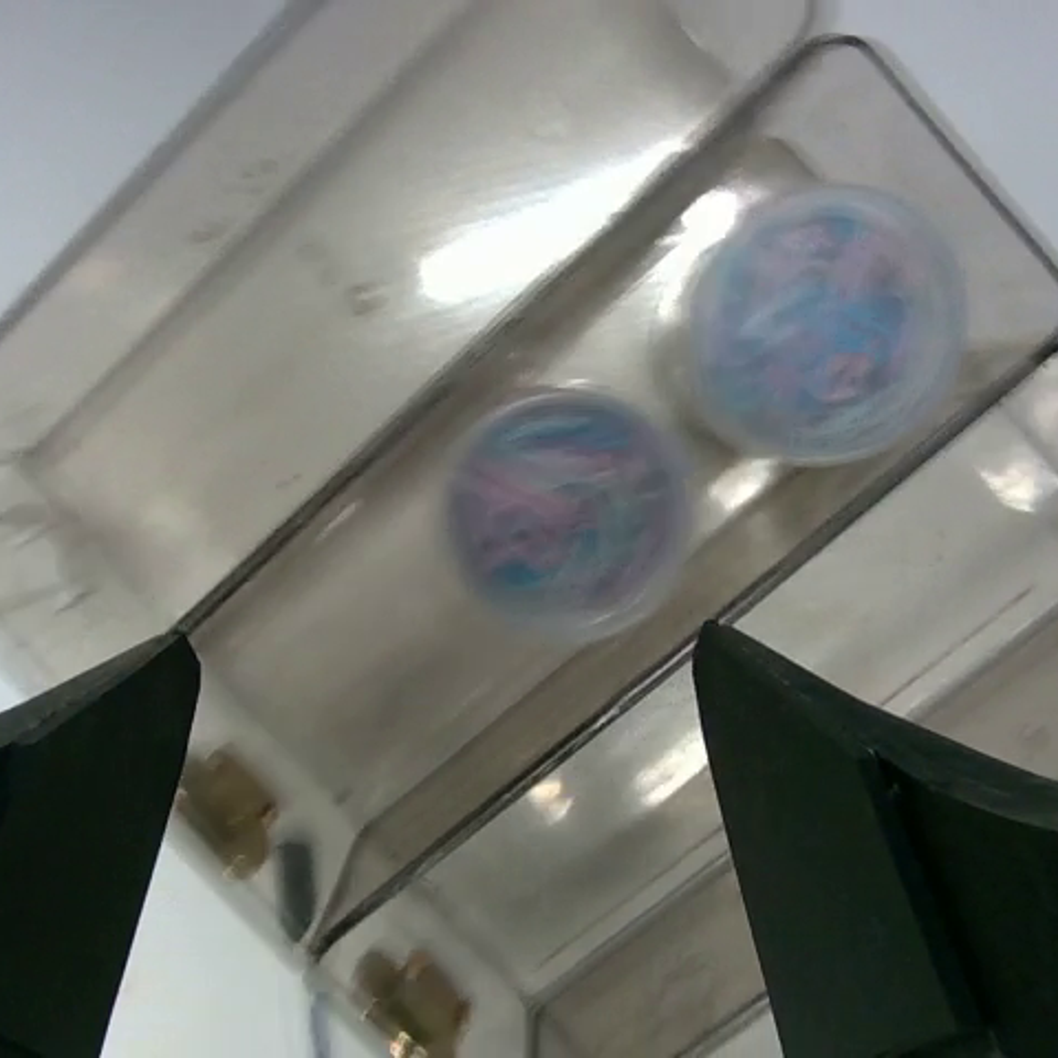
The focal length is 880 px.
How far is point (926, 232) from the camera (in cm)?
17.2
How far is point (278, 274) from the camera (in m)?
0.239
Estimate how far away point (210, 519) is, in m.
0.254
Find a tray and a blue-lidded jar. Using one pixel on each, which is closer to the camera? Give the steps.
Tray: at (995, 605), depth ≈ 23.4 cm
Blue-lidded jar: at (829, 303), depth ≈ 18.0 cm
Compare the depths: 18.0 < 23.4
Answer: blue-lidded jar
